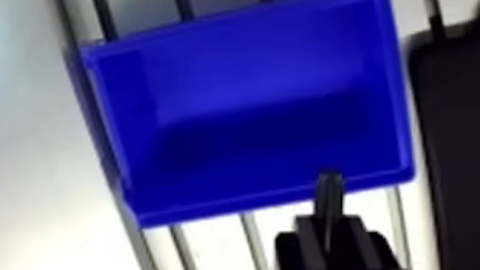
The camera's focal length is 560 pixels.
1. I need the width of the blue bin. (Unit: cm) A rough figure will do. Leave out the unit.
10
